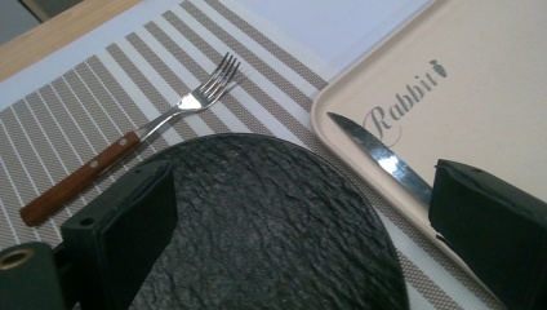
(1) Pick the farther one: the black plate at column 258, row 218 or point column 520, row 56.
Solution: point column 520, row 56
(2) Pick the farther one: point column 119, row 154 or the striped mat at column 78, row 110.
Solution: the striped mat at column 78, row 110
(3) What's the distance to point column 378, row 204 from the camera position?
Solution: 194 mm
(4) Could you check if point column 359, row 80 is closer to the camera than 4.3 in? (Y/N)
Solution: N
